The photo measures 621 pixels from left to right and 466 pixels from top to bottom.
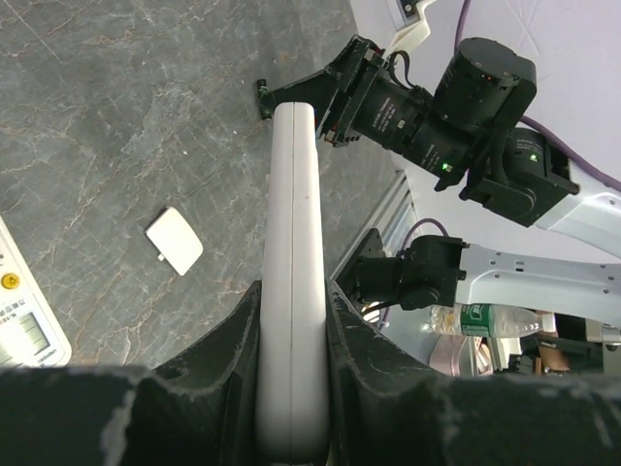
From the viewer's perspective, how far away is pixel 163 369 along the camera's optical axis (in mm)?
72

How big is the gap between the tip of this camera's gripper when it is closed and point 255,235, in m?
0.284

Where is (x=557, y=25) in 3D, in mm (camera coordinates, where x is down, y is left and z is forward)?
(-301, -358, 613)

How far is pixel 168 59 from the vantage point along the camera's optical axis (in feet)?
1.139

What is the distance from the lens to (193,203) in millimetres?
360

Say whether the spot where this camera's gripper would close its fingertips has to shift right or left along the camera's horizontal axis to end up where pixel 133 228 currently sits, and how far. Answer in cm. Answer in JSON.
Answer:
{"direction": "left", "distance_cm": 12.6}

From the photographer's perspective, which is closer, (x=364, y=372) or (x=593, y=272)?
(x=364, y=372)

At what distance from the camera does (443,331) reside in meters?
0.892

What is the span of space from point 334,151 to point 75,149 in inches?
14.59

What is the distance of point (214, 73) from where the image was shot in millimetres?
394

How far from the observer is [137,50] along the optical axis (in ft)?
1.054

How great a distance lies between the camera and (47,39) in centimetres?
26.3

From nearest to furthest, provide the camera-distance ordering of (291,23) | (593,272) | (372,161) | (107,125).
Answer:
(107,125) → (593,272) → (291,23) → (372,161)

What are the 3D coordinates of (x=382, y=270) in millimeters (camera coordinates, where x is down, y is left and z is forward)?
(51, -97, 570)

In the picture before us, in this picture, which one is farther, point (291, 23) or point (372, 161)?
point (372, 161)

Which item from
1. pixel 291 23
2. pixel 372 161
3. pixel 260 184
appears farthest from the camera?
pixel 372 161

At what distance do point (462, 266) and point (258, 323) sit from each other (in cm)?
44.3

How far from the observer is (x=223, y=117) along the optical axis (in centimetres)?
40.0

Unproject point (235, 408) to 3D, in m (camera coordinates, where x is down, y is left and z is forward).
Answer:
(0.030, 0.013, 0.072)

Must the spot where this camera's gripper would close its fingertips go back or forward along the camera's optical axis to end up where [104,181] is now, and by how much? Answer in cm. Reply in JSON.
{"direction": "forward", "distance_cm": 14.1}

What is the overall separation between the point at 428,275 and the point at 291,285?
433 mm

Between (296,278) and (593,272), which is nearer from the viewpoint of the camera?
(296,278)

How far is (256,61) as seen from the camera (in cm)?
45.1

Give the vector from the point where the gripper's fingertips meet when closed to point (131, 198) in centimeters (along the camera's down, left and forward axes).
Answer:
(-4.5, 12.7, 15.9)

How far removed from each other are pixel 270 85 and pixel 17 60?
10.46 inches

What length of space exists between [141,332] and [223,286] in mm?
93

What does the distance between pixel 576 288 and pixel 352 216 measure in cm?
29.4
